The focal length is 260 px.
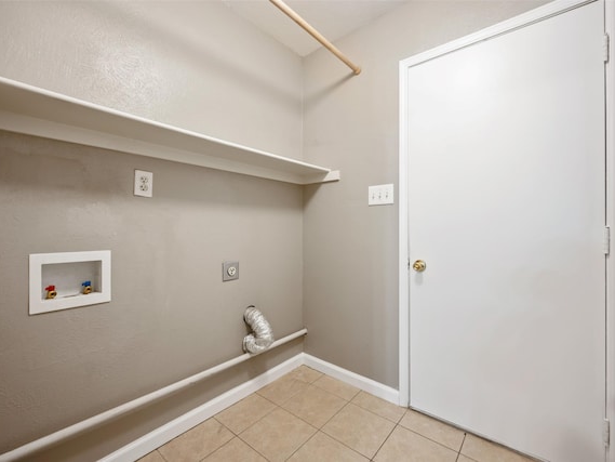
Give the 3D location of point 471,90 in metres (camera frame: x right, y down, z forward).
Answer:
(0.86, -0.73, 1.38)

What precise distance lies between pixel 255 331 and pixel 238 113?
4.60 feet

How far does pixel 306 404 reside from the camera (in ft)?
5.40

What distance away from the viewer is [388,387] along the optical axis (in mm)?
1687

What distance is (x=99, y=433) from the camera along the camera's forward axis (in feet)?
3.83

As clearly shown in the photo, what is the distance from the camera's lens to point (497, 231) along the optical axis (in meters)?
1.32

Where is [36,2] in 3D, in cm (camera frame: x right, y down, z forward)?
(-105, -88, 103)

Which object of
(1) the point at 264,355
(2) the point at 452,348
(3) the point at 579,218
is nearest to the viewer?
(3) the point at 579,218

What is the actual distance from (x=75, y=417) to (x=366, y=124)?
2.13 meters

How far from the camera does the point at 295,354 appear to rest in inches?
82.3

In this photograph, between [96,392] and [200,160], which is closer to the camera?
[96,392]

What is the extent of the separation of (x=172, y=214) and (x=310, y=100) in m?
1.39

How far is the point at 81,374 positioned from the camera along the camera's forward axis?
1128mm

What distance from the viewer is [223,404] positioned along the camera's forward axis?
1590 mm

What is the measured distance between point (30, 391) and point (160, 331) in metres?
0.47

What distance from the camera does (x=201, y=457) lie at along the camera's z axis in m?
1.26

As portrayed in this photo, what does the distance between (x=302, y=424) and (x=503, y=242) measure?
4.70ft

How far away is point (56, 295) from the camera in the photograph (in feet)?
3.59

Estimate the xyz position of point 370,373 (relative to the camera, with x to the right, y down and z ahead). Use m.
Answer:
(0.42, 0.96, 1.77)

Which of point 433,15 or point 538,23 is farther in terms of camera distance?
point 433,15

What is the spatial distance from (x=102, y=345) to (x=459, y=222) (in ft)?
6.04

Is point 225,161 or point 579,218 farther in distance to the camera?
point 225,161

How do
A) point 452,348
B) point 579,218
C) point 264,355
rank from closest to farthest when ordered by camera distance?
point 579,218 < point 452,348 < point 264,355
